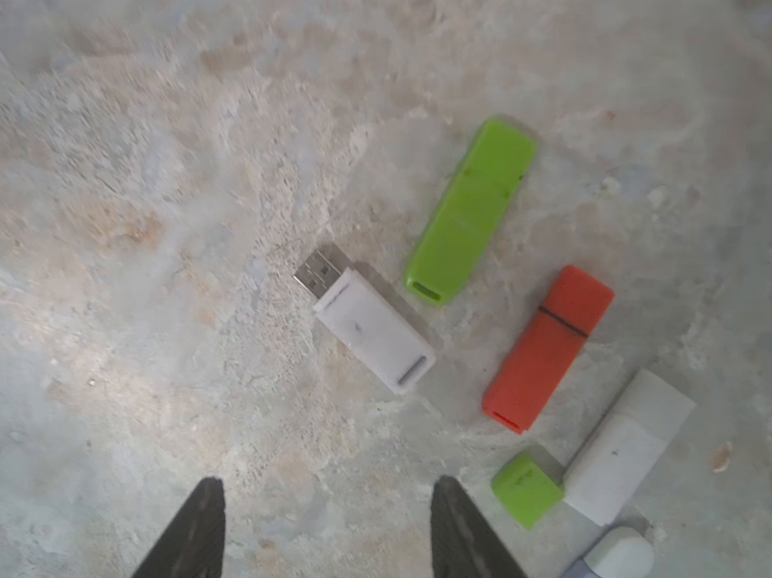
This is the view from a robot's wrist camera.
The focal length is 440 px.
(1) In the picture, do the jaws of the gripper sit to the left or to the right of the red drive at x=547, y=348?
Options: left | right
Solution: left
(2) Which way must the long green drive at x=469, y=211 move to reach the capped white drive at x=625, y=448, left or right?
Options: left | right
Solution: right
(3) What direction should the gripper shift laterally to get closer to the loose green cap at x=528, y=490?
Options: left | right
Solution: right
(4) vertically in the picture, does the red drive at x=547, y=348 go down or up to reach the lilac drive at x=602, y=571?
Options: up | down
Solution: down
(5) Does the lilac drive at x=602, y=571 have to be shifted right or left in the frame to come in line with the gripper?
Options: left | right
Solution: left
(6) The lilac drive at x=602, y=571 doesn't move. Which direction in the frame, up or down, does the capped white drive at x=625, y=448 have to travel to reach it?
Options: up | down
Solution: down
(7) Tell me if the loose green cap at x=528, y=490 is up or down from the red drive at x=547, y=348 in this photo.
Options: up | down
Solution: down
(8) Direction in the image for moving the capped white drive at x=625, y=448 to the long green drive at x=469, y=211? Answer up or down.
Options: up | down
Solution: up
